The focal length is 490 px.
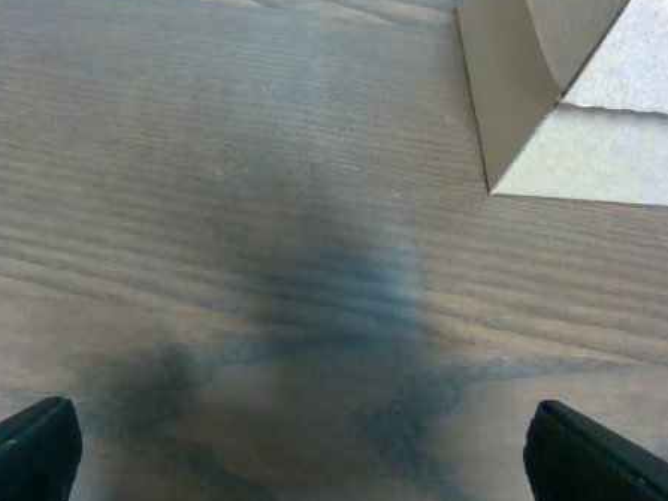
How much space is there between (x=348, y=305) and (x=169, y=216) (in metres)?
0.083

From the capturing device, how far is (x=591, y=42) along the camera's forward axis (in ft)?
0.501

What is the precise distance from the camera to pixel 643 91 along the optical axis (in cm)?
16.6

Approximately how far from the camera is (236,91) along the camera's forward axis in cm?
23.5

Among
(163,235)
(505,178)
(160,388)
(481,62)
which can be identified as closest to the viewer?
(160,388)

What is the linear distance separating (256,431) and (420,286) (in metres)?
0.086

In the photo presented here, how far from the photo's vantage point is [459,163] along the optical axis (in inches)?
9.18

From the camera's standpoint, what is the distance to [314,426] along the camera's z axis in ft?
0.557

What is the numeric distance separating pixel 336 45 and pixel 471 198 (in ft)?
0.360

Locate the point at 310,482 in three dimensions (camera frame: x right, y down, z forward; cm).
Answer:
(-0.8, 7.8, 16.1)

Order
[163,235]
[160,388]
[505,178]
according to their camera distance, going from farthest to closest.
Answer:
1. [505,178]
2. [163,235]
3. [160,388]

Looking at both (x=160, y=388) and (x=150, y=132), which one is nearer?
(x=160, y=388)

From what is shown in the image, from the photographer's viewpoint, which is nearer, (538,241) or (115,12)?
(538,241)

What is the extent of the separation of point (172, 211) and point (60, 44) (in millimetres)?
117

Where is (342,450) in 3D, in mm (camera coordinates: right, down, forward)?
(3, 69, 168)

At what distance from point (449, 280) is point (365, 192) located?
0.173 ft

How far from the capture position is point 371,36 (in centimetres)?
26.5

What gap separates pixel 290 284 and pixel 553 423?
0.119 metres

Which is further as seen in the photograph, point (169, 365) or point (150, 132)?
point (150, 132)

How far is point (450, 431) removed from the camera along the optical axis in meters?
0.176

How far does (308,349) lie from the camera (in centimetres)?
18.2

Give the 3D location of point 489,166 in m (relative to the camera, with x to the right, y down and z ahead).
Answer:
(0.071, -0.039, 0.230)

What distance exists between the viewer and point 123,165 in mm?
207
